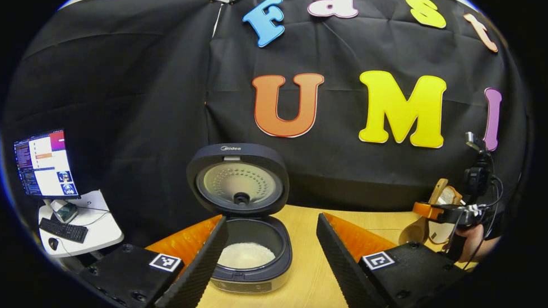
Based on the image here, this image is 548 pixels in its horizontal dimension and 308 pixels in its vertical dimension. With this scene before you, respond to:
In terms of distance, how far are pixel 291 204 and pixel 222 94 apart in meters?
0.672

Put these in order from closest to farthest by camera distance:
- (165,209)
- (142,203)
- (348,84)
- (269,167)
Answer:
1. (269,167)
2. (348,84)
3. (142,203)
4. (165,209)

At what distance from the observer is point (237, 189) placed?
0.394 meters

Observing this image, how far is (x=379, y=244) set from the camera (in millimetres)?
85

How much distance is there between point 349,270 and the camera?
0.070 metres

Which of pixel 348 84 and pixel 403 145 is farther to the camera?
pixel 348 84

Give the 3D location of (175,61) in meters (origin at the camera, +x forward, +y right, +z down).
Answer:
(0.662, -0.491, -0.510)

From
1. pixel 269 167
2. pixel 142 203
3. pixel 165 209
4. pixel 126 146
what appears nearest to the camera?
pixel 269 167

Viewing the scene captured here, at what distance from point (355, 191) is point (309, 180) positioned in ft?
0.622

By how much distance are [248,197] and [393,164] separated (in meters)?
0.500

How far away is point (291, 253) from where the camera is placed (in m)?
0.312

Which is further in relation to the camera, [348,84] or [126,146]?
[126,146]

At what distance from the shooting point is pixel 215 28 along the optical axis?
2.455 feet

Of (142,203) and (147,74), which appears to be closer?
(147,74)

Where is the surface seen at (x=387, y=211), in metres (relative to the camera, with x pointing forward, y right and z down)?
(0.605, 0.476, 0.286)

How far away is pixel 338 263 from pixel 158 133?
0.869 metres

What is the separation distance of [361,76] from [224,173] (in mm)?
551

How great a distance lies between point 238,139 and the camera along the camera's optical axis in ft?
2.606

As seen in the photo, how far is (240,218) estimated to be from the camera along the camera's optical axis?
42.4 cm

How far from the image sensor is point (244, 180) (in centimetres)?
37.1

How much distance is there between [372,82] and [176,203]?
1.079 m

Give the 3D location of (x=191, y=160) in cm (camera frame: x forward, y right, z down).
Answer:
(31.1, -15.6, 1.6)

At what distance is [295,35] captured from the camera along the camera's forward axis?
597mm
